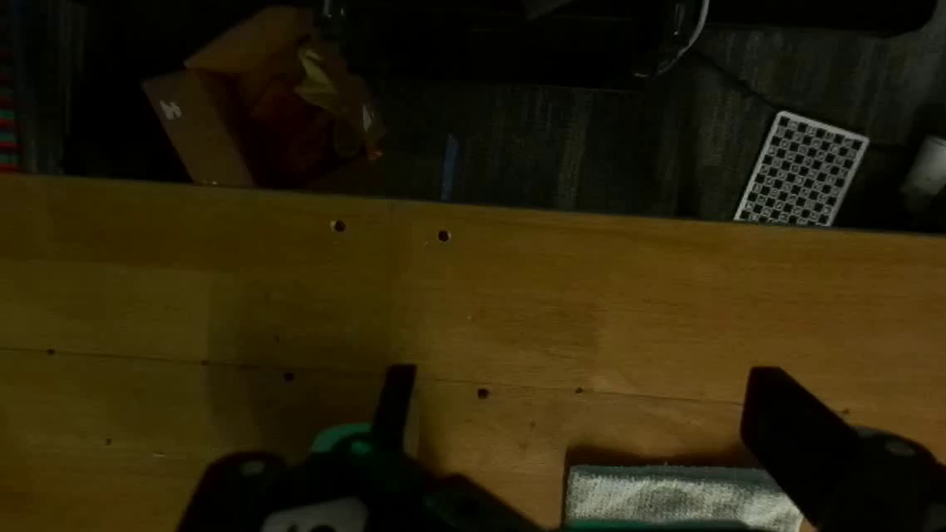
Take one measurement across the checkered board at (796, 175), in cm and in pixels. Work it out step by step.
Physical size ≈ 20.4 cm
Edge pixels: (758, 160), (844, 196)
Size in the image = sqrt((844 - 758)^2 + (196 - 160)^2) = 93 px
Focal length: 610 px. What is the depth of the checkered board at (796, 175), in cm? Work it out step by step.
Depth = focal length * physical size / size in the image = 610 * 20.4 / 93 = 133.8 cm
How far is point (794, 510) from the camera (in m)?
0.49
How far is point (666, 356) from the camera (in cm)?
48.1
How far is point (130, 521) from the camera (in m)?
0.54
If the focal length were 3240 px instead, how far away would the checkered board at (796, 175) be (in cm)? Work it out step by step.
Depth = focal length * physical size / size in the image = 3240 * 20.4 / 93 = 710.7 cm
